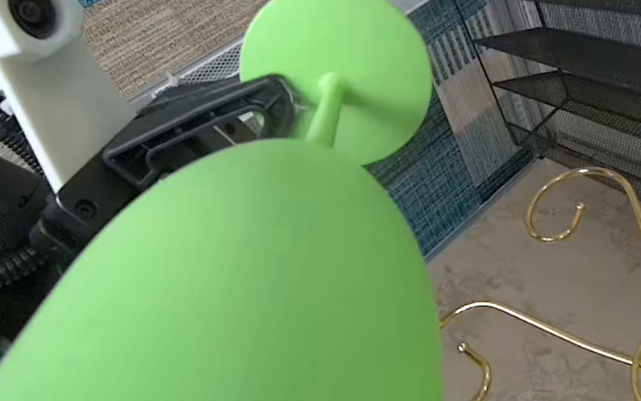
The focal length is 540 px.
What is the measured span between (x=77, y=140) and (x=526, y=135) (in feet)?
2.202

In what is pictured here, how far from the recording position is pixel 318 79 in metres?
0.210

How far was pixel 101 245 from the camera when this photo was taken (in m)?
0.098

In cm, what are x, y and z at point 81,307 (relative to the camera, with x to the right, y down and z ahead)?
(-3.1, 1.3, 8.6)

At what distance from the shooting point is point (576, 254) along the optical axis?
2.241 feet

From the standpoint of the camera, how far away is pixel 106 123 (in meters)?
0.264

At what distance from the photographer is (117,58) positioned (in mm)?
651

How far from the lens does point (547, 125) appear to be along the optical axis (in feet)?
2.537

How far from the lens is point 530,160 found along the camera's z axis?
936 mm

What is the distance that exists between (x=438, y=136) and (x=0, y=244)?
2.140 ft

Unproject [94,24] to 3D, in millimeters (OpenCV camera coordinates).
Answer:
(-233, -180, 633)

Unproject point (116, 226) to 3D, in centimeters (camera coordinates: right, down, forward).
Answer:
(-3.2, 0.3, 10.1)

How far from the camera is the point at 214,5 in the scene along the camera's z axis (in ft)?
2.186

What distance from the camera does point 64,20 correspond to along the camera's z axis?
0.245 metres

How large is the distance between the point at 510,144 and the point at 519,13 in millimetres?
225

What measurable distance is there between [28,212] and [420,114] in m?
0.198
